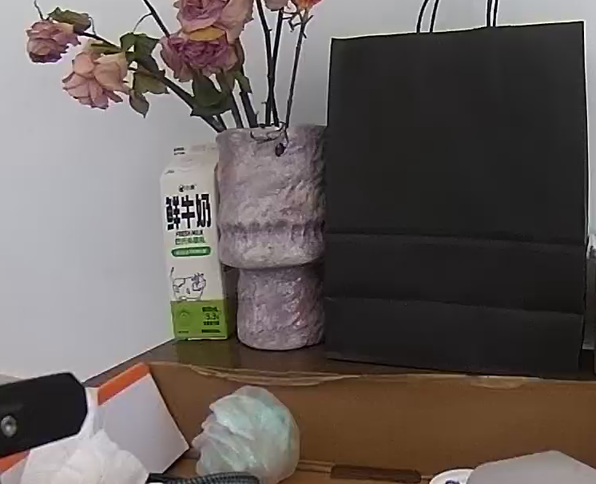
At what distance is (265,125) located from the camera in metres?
0.62

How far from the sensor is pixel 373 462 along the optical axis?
357 millimetres

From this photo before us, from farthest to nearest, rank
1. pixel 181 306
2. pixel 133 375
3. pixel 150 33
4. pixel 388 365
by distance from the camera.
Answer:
pixel 150 33, pixel 181 306, pixel 388 365, pixel 133 375

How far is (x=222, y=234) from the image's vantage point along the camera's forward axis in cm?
65.8

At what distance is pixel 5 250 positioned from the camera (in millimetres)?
1065

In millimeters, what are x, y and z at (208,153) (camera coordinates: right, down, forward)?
(-108, -106, 702)

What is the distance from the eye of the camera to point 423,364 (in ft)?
1.83

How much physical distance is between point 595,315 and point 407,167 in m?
0.23

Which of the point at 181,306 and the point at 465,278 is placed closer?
the point at 465,278

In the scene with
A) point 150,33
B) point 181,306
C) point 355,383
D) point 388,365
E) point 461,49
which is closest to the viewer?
point 355,383

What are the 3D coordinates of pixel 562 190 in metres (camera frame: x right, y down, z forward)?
(0.223, -0.050, 0.474)

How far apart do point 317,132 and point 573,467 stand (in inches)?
17.79

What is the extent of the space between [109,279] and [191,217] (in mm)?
295

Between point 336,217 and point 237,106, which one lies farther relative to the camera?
point 237,106

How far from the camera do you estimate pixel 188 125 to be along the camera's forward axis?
80.7 cm

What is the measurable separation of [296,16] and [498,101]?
0.629 feet

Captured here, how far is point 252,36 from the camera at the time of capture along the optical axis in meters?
0.65

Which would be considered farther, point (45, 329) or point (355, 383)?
point (45, 329)

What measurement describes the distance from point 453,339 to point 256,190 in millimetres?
251

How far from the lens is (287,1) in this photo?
0.53 m

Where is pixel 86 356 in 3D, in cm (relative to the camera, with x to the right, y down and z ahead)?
(-37.3, 18.1, 97.8)

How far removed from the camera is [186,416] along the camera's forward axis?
1.308 ft

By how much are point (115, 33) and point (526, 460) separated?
842 mm
